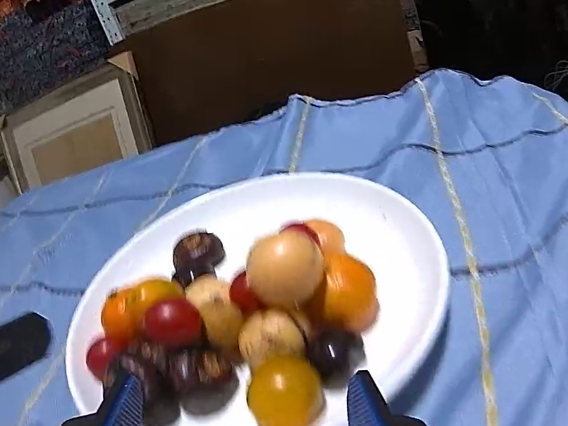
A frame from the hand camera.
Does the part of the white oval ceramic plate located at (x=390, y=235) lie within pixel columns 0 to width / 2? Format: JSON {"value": "no"}
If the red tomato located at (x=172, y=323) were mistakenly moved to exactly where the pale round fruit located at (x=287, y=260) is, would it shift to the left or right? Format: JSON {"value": "right"}
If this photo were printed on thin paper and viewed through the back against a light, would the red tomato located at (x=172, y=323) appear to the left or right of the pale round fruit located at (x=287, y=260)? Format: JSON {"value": "right"}
